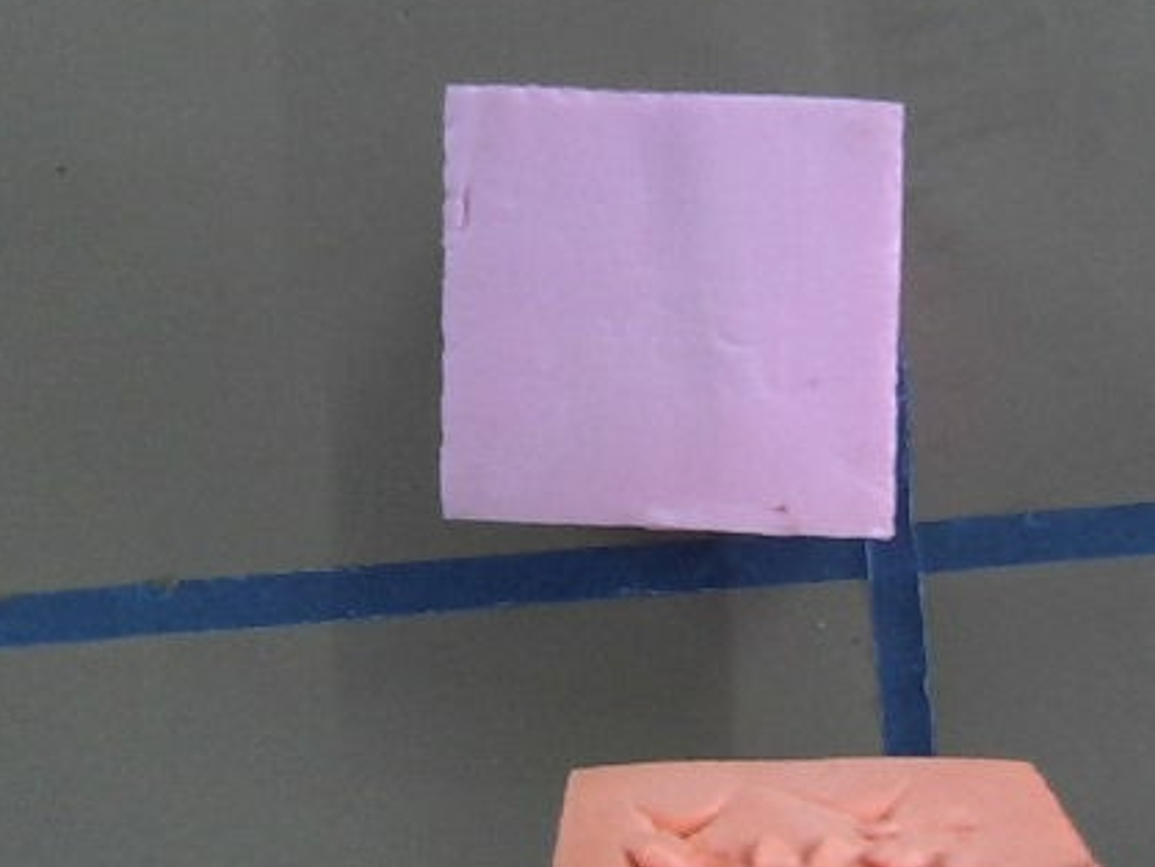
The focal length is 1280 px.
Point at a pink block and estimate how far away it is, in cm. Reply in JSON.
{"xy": [675, 263], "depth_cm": 17.4}
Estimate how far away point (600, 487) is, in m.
0.175
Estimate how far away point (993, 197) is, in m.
0.234
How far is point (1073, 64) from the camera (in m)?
0.233
